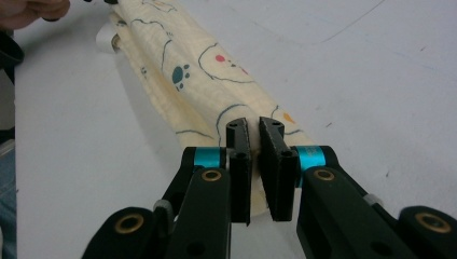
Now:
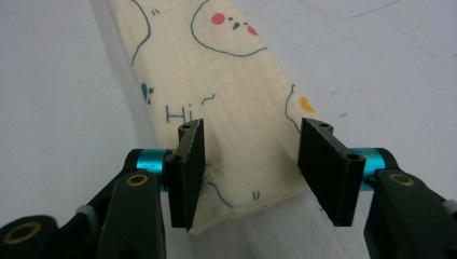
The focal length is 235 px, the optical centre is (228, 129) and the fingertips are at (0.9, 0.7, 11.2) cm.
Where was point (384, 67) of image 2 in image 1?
[358, 76]
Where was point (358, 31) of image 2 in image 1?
[331, 51]
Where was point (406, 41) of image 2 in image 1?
[375, 48]
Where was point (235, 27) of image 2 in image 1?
[233, 65]
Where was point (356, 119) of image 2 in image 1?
[340, 126]
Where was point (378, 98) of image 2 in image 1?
[358, 104]
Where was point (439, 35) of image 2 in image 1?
[404, 35]
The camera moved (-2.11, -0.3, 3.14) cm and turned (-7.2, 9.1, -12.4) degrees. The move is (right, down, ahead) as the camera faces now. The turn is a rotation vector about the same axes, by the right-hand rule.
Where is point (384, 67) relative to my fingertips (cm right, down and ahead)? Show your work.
Match in image 1: (358, 76)
Lens distortion: small
With the camera's turn undone = (358, 76) rotated by (7.2, -9.1, 12.4) degrees = (327, 74)
Disparity in x = 327 − 384 = -57 px
Pixels from centre = 327 − 228 = 99 px
Depth = (focal length × move right − pixels from centre × move ahead) ÷ disparity = (235 × (-2.11) − 99 × 3.14) ÷ (-57) = (-495.85 − 310.86) ÷ (-57) = -806.71 ÷ (-57) = 14.2 cm
Right of the camera = (x − centre x) × depth ÷ focal length = (384 − 228) × 14.2 ÷ 235 = 9.4 cm
Down from the camera = (y − centre y) × depth ÷ focal length = (67 − 129) × 14.2 ÷ 235 = -3.7 cm
From the fingertips = (right, down, depth) − fingertips = (9.4, -3.7, 14.2) − (0.9, 0.7, 11.2) = (8.5, -4.4, 3.0) cm
If I closed now, would that point be between the fingertips? no
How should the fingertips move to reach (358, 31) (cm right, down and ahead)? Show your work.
Match in image 1: (331, 51)
Lens distortion: small
With the camera's turn undone = (331, 51) rotated by (7.2, -9.1, 12.4) degrees = (310, 43)
Disparity in x = 310 − 358 = -48 px
Pixels from centre = 310 − 228 = 82 px
Depth = (focal length × move right − pixels from centre × move ahead) ÷ disparity = (235 × (-2.11) − 82 × 3.14) ÷ (-48) = (-495.85 − 257.48) ÷ (-48) = -753.33 ÷ (-48) = 15.7 cm
Right of the camera = (x − centre x) × depth ÷ focal length = (358 − 228) × 15.7 ÷ 235 = 8.7 cm
Down from the camera = (y − centre y) × depth ÷ focal length = (31 − 129) × 15.7 ÷ 235 = -6.5 cm
From the fingertips = (right, down, depth) − fingertips = (8.7, -6.5, 15.7) − (0.9, 0.7, 11.2) = (7.8, -7.2, 4.5) cm
If I closed now, would that point be between the fingertips? no
